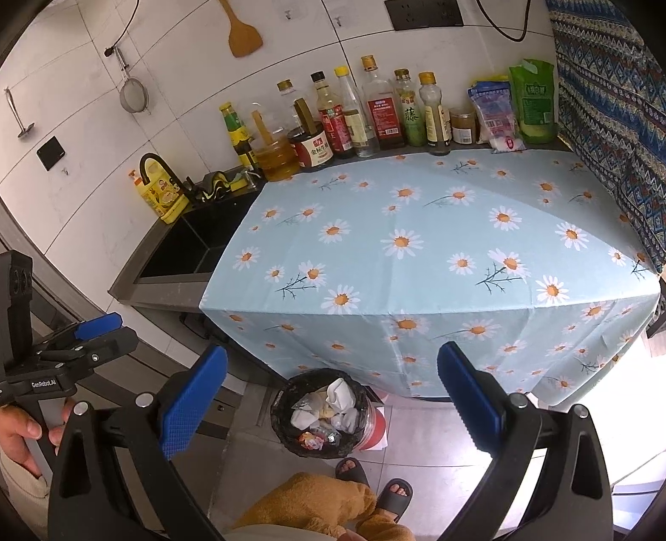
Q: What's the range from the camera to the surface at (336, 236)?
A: 46.2 centimeters.
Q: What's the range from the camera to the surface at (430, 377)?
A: 50.3 centimeters.
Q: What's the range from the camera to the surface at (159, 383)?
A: 78.3 centimeters.
